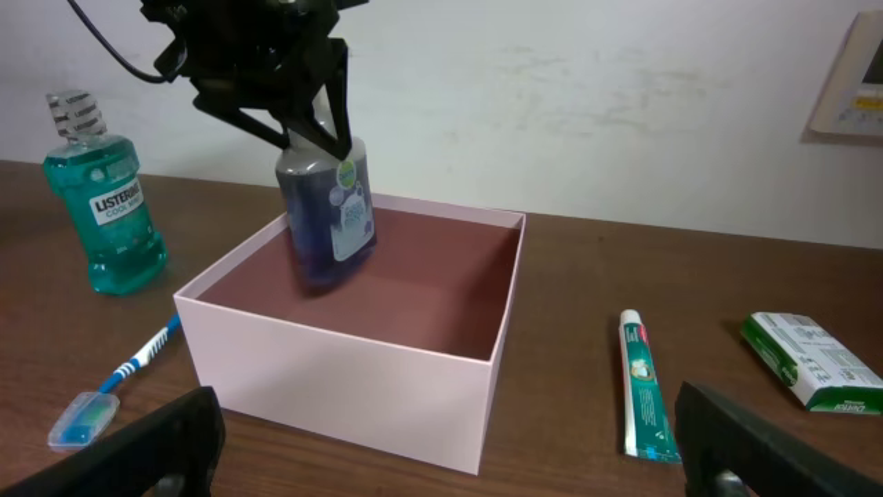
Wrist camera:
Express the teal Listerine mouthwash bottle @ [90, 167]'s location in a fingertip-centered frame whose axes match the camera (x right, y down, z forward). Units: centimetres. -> (-28.5, -10.0, 26.9)
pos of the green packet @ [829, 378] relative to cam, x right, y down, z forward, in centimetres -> (27.9, 9.4, 31.5)
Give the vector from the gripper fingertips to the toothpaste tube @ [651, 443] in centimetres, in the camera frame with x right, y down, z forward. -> (13.7, 9.1, 18.9)
